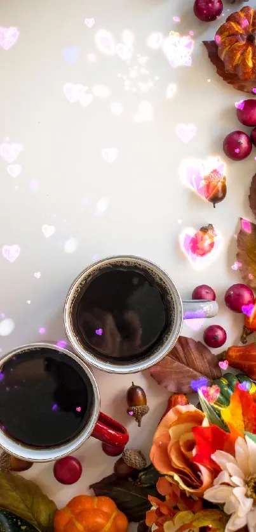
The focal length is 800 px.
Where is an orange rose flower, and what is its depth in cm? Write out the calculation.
Position in the image: (181, 449)
Edges: (173, 407), (189, 493)
Apparent size = sqrt((189 - 173)^2 + (493 - 407)^2) = 87 px
Real size ≈ 5.7 cm
Depth = focal length * real size / apparent size = 800 * 5.7 / 87 = 52.4 cm
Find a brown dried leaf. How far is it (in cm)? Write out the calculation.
Position in the image: (186, 367)
Edges: (153, 378), (215, 357)
Apparent size = sqrt((215 - 153)^2 + (378 - 357)^2) = 65 px
Real size ≈ 5.5 cm
Depth = focal length * real size / apparent size = 800 * 5.5 / 65 = 67.7 cm
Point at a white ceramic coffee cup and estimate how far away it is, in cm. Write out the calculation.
Position in the image: (169, 295)
Edges: (64, 324), (216, 304)
Apparent size = sqrt((216 - 64)^2 + (324 - 304)^2) = 153 px
Real size ≈ 11.9 cm
Depth = focal length * real size / apparent size = 800 * 11.9 / 153 = 62.2 cm
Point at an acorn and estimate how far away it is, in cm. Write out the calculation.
Position in the image: (136, 402)
Edges: (133, 382), (140, 426)
Apparent size = sqrt((140 - 133)^2 + (426 - 382)^2) = 45 px
Real size ≈ 3.6 cm
Depth = focal length * real size / apparent size = 800 * 3.6 / 45 = 64.0 cm
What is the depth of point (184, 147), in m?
0.683
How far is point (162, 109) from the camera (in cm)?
68.3
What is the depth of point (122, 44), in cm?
68.3
